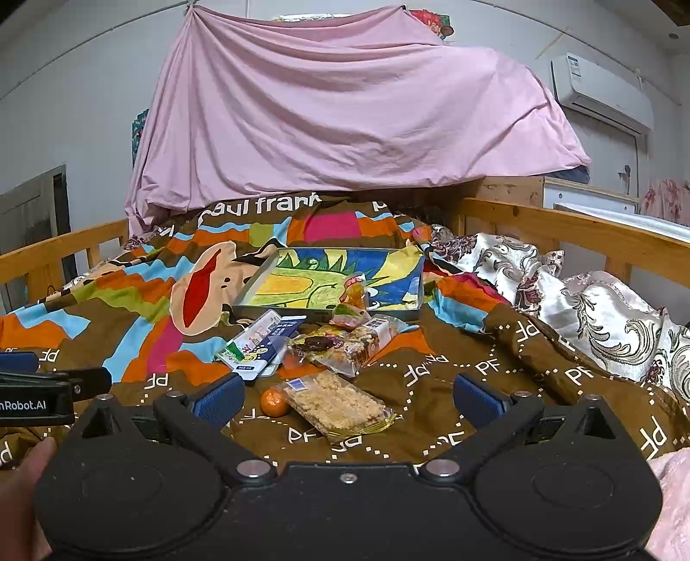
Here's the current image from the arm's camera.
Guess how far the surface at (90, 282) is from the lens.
about 20.7 in
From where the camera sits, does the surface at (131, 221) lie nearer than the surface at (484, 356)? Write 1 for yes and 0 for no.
0
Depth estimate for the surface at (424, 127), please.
about 32.1 in
